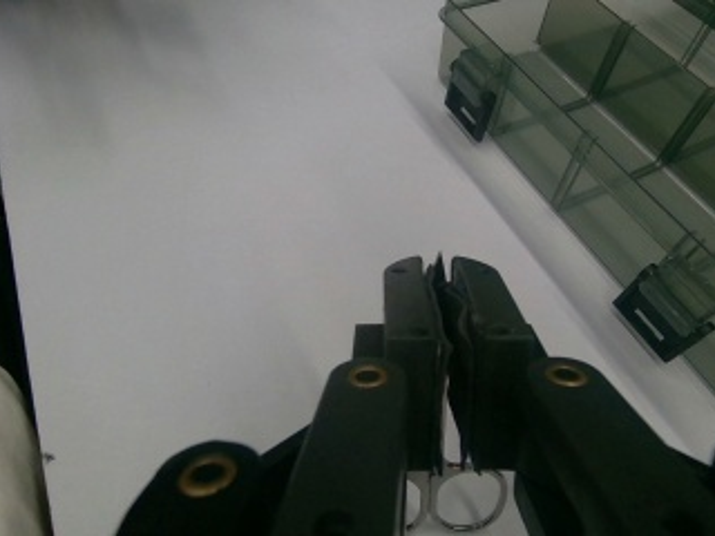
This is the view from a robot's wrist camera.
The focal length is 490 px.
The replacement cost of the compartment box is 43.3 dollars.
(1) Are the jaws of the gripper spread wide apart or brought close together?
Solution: The jaws of the gripper are brought close together.
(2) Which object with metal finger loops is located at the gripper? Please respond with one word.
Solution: Scissors
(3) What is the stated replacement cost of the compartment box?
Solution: 43.3 dollars
(4) Check: the point at column 561, row 182 nearer than 100 mm to camera? Write 1 for yes and 0 for no.
Solution: 0
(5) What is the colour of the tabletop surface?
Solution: The tabletop surface is white.
